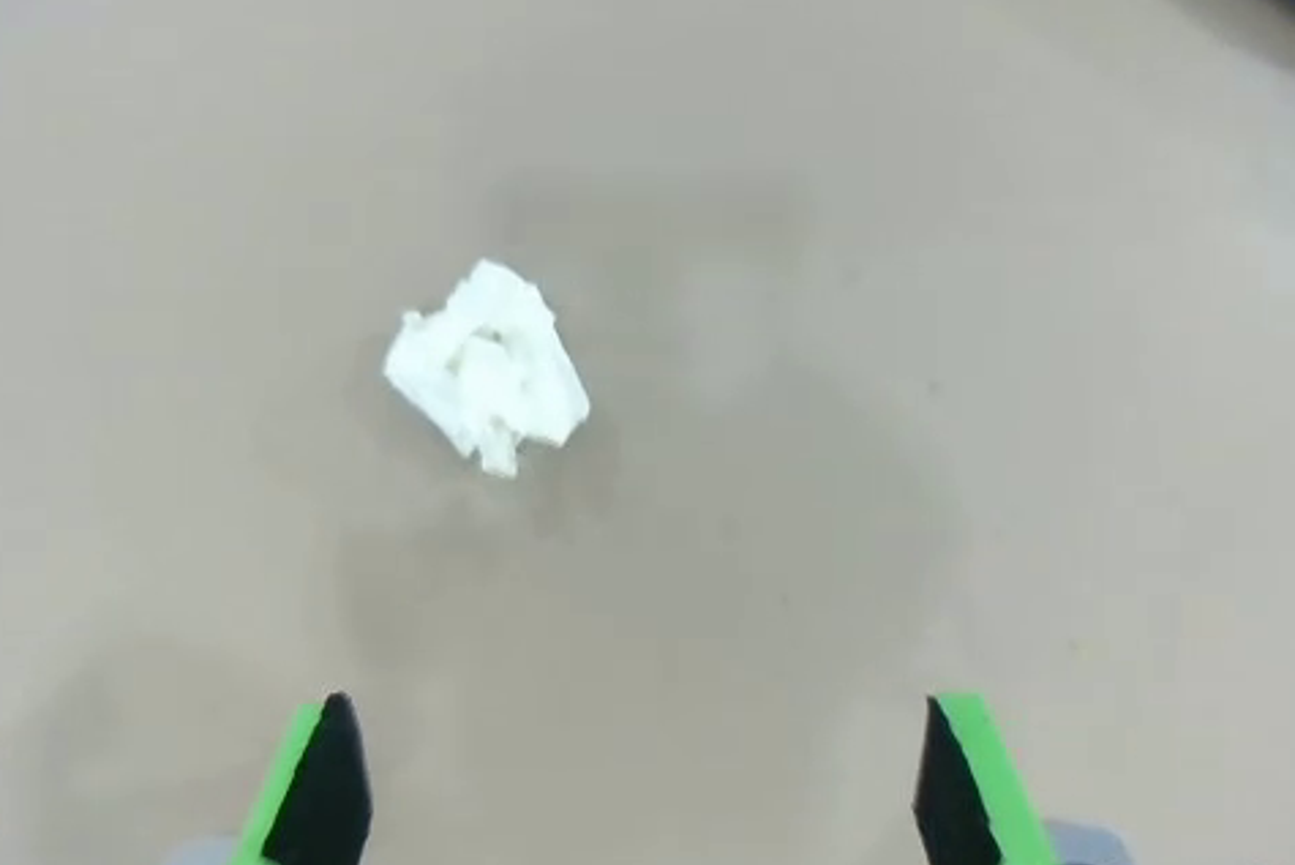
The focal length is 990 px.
The breadth of the crumpled paper is about 3.9 cm.
The picture puts the crumpled paper at a depth of 24.5 cm.
